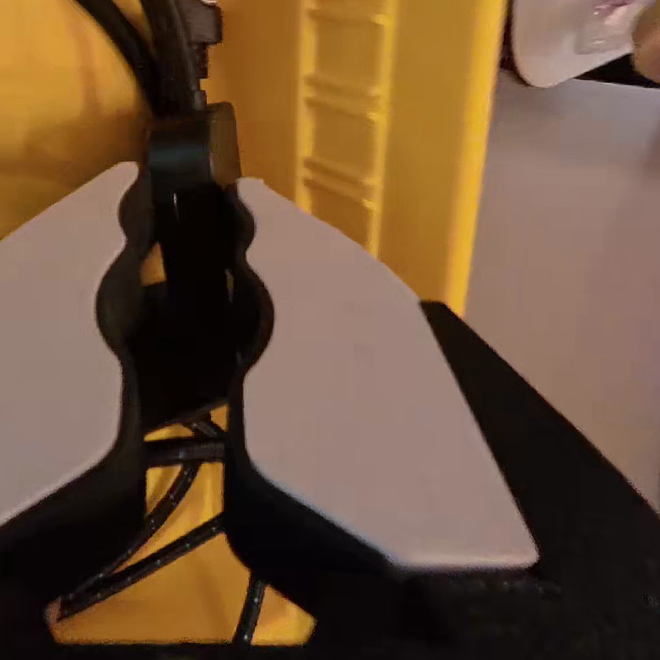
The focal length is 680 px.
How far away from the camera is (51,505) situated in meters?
0.065

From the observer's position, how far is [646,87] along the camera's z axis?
0.396 metres

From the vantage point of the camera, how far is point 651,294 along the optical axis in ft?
1.643

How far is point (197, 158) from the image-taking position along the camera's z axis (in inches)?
4.81

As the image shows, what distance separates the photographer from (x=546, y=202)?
14.90 inches
